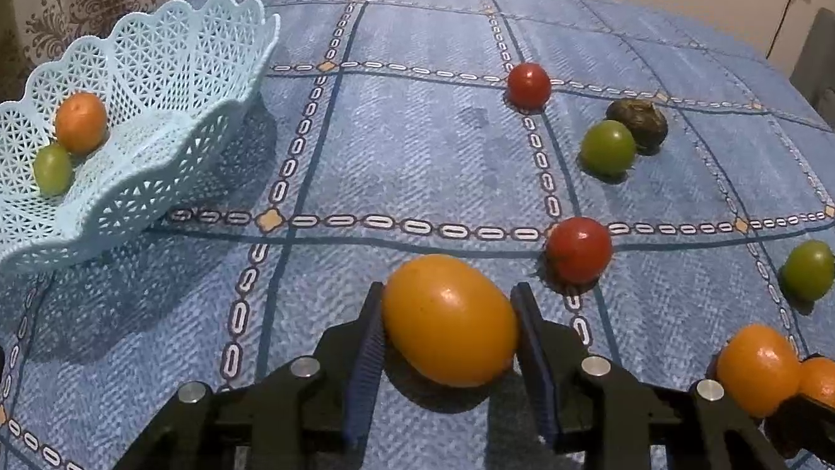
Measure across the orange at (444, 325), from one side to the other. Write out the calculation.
True size ≈ 3.2 cm
Edges: (408, 362), (490, 280)
Apparent size = √((490 − 408)² + (362 − 280)²) = 116 px
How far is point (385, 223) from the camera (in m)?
0.157
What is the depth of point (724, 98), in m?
0.281
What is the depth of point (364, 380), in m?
0.085
